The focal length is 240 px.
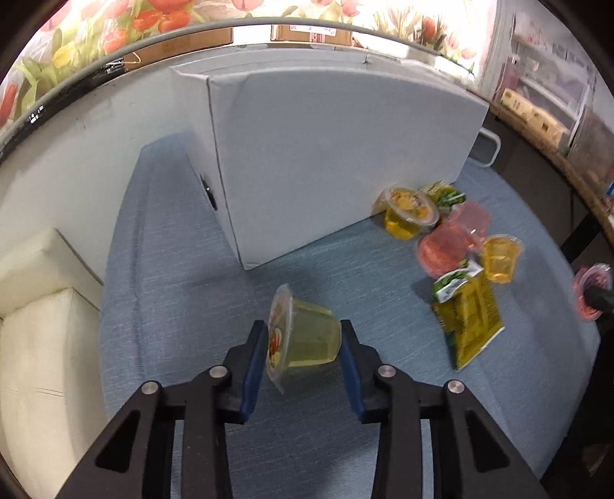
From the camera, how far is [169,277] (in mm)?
148

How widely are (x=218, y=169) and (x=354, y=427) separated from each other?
0.14m

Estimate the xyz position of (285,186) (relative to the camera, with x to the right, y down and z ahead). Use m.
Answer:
(-0.009, -0.040, 0.116)

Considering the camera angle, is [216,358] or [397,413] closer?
[397,413]

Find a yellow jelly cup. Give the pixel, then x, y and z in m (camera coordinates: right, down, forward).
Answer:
(303, 340), at (0.000, 0.034, 0.104)

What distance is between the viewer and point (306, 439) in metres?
0.10

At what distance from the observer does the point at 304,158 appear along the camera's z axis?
0.11 meters

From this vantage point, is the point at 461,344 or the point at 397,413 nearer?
the point at 397,413

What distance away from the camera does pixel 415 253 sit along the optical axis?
0.17m

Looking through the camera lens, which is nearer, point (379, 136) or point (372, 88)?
point (372, 88)

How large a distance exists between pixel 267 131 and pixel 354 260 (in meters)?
0.11

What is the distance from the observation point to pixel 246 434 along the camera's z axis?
0.10 meters

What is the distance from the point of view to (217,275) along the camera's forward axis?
0.15m

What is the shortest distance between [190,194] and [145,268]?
86mm

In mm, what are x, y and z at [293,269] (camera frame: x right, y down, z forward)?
(-6, 3, 159)

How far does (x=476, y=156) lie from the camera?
288 millimetres

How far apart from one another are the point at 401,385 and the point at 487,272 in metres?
0.16

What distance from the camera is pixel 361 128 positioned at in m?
0.11
